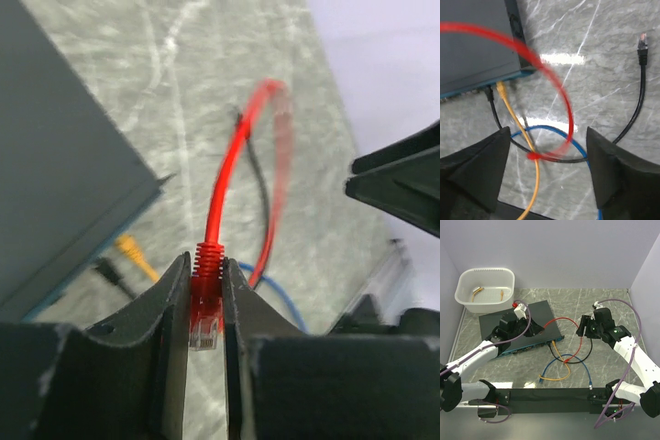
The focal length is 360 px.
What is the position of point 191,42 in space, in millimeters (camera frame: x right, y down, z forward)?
(-34, -217, 438)

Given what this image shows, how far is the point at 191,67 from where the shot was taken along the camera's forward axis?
429 millimetres

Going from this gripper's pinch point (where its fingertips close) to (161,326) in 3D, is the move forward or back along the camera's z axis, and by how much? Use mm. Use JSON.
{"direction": "back", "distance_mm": 70}

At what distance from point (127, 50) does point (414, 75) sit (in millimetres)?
488

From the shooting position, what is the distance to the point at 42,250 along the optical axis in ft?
0.80

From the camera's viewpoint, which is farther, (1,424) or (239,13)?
(239,13)

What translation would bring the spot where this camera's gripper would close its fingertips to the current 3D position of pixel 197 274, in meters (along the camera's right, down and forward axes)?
(-0.004, 0.003, -0.007)

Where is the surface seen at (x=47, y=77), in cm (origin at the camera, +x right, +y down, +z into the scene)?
(-12.9, -10.6, 26.7)

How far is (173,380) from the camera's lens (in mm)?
88

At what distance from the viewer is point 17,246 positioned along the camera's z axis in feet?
0.77

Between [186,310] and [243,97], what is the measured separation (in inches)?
16.49

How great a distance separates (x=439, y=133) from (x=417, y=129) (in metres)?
0.39

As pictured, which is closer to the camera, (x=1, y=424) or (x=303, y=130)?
(x=1, y=424)

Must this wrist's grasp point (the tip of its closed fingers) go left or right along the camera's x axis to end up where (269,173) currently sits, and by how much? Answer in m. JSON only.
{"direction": "right", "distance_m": 0.072}

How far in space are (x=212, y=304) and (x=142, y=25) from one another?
360 mm

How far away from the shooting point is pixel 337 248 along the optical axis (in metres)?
0.58

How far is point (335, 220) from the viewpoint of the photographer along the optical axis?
1.923ft

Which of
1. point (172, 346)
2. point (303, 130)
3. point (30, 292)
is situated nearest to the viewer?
point (172, 346)

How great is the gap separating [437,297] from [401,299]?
0.10 metres

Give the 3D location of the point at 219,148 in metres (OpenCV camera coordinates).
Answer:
(0.000, -0.086, 0.436)

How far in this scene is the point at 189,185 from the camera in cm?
39.6

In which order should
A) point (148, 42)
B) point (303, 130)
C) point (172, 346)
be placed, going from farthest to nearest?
point (303, 130) > point (148, 42) > point (172, 346)

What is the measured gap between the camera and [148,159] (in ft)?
1.20

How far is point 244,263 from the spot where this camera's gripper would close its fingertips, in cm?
28.0

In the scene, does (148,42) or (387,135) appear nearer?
(148,42)

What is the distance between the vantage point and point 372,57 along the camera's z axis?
2.076 feet

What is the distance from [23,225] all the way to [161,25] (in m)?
0.29
